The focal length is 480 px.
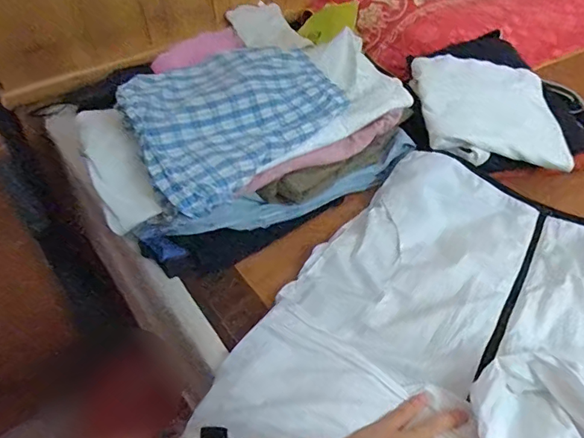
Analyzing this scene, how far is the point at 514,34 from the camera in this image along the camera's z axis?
0.839m

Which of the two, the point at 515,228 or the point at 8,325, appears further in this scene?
the point at 8,325

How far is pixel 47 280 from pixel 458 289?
0.571 meters

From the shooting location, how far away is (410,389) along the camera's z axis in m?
0.463

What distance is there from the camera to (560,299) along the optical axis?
51.9cm

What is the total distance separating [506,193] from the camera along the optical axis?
619 mm

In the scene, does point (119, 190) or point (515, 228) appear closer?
point (119, 190)

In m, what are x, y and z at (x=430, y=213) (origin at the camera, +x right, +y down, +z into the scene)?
(0.178, -0.008, 0.603)

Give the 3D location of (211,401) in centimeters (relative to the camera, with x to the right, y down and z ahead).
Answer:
(-7.7, 17.5, 47.1)

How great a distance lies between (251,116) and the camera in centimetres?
58.4

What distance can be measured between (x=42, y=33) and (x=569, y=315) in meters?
0.836

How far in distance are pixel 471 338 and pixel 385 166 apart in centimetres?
27.0

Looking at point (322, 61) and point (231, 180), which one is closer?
point (231, 180)

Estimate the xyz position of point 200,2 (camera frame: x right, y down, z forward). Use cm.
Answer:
(-17.3, -41.4, 90.6)

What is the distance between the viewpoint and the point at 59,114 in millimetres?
783

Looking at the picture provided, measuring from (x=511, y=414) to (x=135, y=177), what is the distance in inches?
17.09

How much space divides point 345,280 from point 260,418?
17.5cm

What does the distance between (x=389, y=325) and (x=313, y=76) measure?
0.345 meters

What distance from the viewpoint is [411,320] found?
512 mm

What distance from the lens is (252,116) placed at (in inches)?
23.02

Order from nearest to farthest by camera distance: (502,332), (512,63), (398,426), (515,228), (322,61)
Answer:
(398,426) < (502,332) < (515,228) < (322,61) < (512,63)

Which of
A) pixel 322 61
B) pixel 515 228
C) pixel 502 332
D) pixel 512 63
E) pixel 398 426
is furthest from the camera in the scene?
pixel 512 63

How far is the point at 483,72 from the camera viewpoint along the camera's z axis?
27.15 inches
